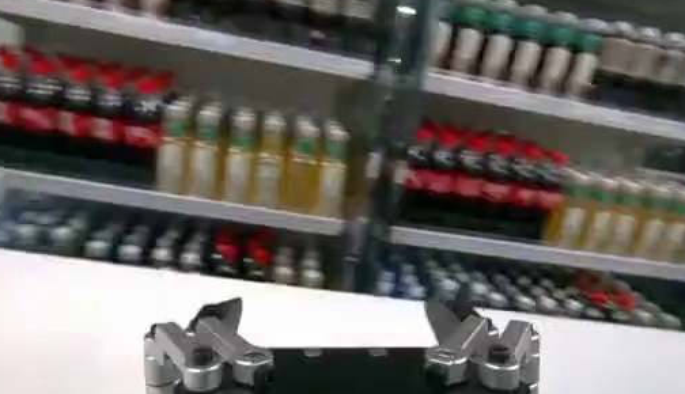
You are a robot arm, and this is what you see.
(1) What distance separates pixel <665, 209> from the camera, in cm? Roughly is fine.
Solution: 120
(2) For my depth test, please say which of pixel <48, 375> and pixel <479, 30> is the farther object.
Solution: pixel <479, 30>
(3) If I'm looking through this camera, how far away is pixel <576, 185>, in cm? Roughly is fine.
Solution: 114
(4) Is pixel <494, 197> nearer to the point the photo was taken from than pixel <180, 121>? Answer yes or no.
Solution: no
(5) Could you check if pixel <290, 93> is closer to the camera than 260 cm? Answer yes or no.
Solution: yes
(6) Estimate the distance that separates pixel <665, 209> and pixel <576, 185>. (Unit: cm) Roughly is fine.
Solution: 26
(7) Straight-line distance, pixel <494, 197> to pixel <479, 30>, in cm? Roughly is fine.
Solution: 39
